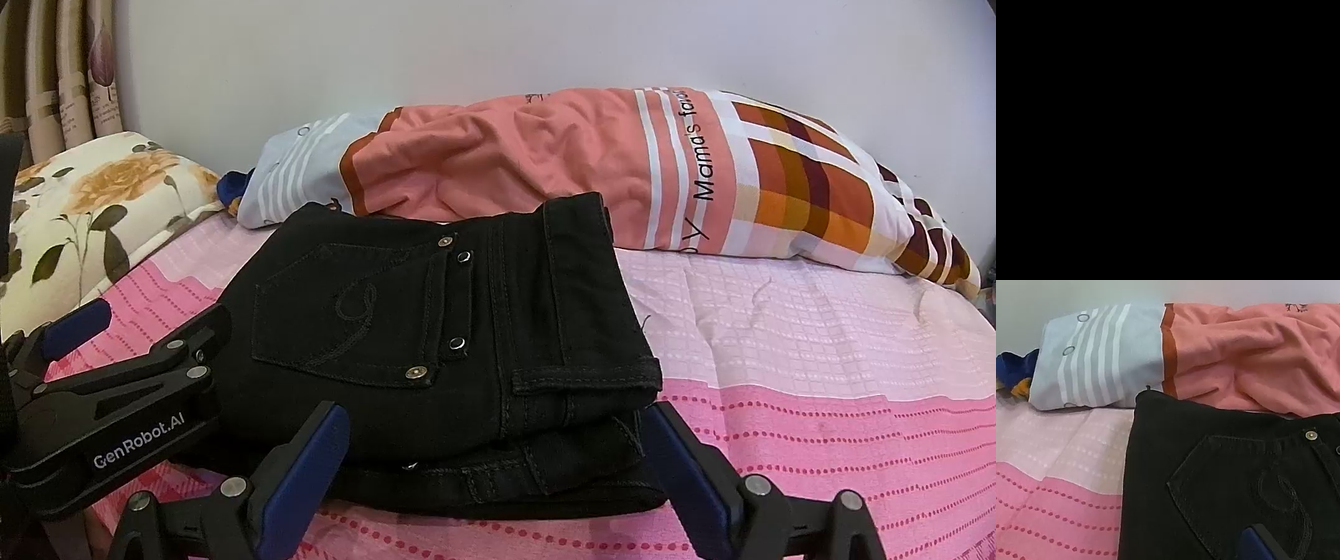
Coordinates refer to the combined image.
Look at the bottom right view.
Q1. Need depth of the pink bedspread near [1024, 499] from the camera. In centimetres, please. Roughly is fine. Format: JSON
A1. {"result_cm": 21}

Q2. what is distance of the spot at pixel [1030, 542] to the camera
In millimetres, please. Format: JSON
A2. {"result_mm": 173}

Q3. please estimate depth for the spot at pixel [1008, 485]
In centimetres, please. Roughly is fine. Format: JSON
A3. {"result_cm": 22}

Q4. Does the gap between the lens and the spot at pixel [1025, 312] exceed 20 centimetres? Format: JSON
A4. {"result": true}

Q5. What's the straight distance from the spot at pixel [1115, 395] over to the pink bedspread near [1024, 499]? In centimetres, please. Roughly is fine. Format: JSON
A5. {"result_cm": 15}

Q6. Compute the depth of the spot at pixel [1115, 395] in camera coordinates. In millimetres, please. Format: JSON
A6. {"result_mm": 322}

